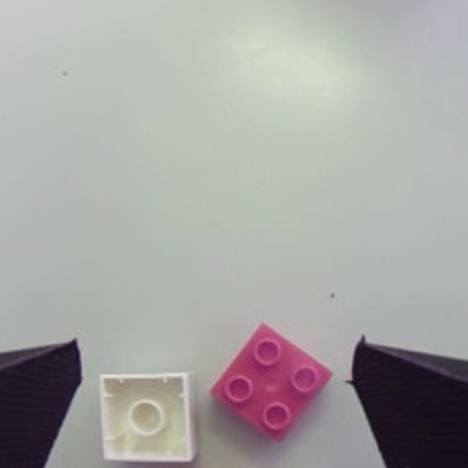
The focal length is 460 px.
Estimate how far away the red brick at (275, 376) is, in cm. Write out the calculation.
Real size ≈ 3.1 cm
Endpoints: (243, 420), (298, 346)
Size in pixels = √((298 − 243)² + (420 − 346)²) = 92 px
Distance from the camera = focal length × real size ÷ size in pixels = 460 × 3.1 ÷ 92 = 15.5 cm
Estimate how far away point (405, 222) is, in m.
0.18
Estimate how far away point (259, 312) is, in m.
0.18
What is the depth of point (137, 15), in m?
0.23
